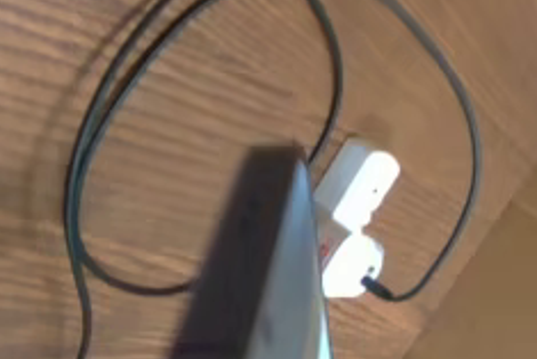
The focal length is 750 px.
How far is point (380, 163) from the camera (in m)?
0.539
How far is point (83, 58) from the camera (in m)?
0.334
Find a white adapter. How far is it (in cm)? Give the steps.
Position in the image: (362, 172)
Endpoints: (335, 295), (363, 142)
Apparent span = sqrt((363 - 335)^2 + (295 - 142)^2) = 156 px
Real span: about 10.9 cm
Distance from the camera = focal length * real span / apparent span = 750 * 10.9 / 156 = 52.4 cm
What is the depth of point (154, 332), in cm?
48.9
